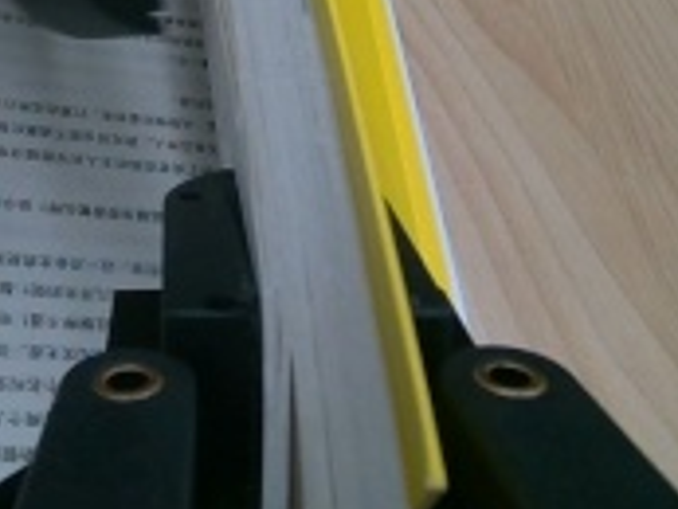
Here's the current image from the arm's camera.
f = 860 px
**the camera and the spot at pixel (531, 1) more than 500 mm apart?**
No.

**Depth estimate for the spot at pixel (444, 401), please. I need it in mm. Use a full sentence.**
Along the camera's viewing axis, the spot at pixel (444, 401) is 77 mm out.

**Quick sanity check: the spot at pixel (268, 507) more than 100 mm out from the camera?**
No.

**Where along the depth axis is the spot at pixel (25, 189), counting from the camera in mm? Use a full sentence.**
The estimated depth of the spot at pixel (25, 189) from the camera is 183 mm.

